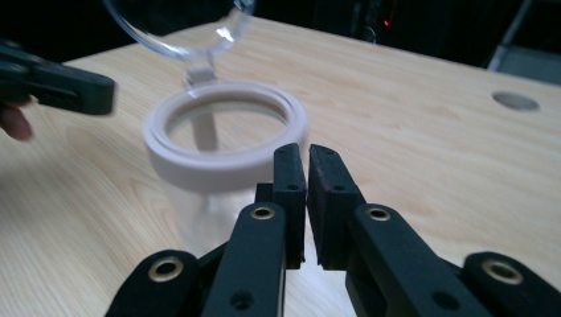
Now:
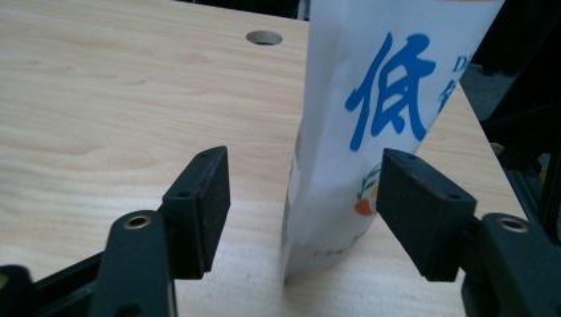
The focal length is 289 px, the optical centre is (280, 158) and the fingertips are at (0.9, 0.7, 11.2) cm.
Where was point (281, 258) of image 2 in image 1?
out of view
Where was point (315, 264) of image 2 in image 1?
out of view
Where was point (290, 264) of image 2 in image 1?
out of view
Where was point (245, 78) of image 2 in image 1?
[505, 143]
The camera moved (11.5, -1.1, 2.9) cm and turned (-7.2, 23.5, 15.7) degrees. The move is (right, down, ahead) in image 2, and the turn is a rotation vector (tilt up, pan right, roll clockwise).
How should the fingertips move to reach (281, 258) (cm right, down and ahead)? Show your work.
Match in image 1: out of view, so can't triangulate
Depth by eye ≈ 17.0 cm
Right of the camera = (x − centre x) × depth / focal length = (281 − 280) × 17.0 / 289 = 0.1 cm
Down from the camera = (y − centre y) × depth / focal length = (258 − 158) × 17.0 / 289 = 5.9 cm
Offset = (right, down, depth) − fingertips = (0.1, 5.9, 17.0) − (0.9, 0.7, 11.2) = (-0.8, 5.2, 5.8) cm
Between the fingers? no
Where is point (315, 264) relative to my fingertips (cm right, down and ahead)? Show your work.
Match in image 1: out of view, so can't triangulate
Depth by eye ≈ 16.1 cm
Right of the camera = (x − centre x) × depth / focal length = (315 − 280) × 16.1 / 289 = 1.9 cm
Down from the camera = (y − centre y) × depth / focal length = (264 − 158) × 16.1 / 289 = 5.9 cm
Offset = (right, down, depth) − fingertips = (1.9, 5.9, 16.1) − (0.9, 0.7, 11.2) = (1.0, 5.2, 4.9) cm
Between the fingers? no
